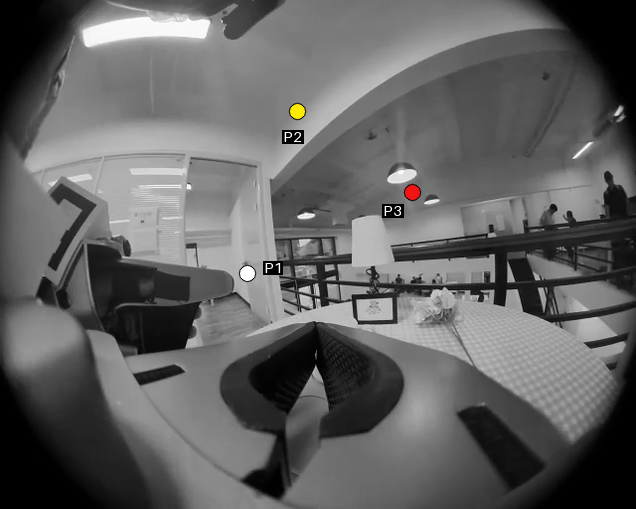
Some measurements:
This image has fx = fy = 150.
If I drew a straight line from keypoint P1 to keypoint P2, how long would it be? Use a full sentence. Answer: The 3D distance between keypoint P1 and keypoint P2 comes to 239cm.
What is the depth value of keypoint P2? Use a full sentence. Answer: Along the camera's viewing axis, keypoint P2 is 140cm out.
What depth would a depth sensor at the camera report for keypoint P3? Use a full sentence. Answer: Looking through the camera, keypoint P3 is about 445cm away.
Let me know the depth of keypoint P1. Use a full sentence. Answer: The distance from the camera to keypoint P1 is 228cm.
